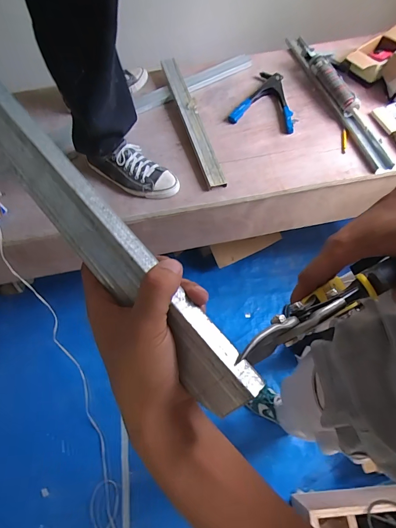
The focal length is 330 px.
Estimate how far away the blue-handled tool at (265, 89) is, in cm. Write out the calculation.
Opposite edges: (226, 119), (294, 119)
Real size across the view ≈ 21.4 cm
Size in pixels = 294 - 226 = 68 px
Distance = focal length · real size / size in pixels = 330 · 21.4 / 68 = 103.9 cm
